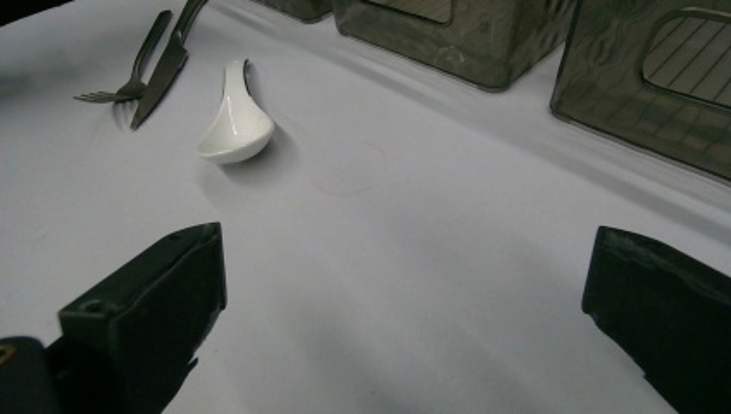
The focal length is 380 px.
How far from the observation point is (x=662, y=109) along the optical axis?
15.7 cm

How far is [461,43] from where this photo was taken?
0.688 feet

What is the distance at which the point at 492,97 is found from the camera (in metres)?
0.213

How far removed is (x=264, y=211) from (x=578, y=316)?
0.456 ft

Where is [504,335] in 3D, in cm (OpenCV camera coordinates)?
(4.8, 4.5, 12.9)

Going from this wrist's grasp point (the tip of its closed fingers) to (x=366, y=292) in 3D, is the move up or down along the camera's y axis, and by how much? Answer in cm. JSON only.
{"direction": "down", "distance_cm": 2.7}

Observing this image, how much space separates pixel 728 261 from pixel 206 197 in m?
0.224

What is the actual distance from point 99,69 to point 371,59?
23.5cm

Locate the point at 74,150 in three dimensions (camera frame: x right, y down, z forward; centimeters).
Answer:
(-18.8, -3.6, 24.2)

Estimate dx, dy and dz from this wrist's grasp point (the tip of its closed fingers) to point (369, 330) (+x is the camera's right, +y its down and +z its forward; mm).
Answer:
(-7, 39, 25)

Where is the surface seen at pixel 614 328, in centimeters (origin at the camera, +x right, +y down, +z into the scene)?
(5.1, 2.5, 7.6)

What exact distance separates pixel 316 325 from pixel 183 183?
0.118 m

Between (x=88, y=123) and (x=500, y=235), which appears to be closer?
(x=500, y=235)

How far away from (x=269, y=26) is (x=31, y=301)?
25.5cm

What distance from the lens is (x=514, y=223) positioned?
6.21 inches

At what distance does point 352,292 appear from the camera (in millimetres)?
148

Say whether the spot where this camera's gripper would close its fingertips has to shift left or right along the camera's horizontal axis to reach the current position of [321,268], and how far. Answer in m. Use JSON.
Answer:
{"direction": "left", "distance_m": 0.027}

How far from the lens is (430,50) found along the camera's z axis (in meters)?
0.230

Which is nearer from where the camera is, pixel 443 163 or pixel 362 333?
pixel 362 333

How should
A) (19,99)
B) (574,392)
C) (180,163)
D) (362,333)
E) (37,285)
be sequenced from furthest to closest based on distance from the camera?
1. (19,99)
2. (180,163)
3. (37,285)
4. (362,333)
5. (574,392)

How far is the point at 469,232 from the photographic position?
0.158 meters

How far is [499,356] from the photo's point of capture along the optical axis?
0.125 m

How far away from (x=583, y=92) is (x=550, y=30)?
0.061 meters

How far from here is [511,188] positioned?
170 millimetres

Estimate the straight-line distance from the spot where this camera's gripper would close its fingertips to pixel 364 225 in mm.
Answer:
57

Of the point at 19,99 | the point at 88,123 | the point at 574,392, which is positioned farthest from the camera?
the point at 19,99

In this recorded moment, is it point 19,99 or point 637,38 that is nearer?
point 637,38
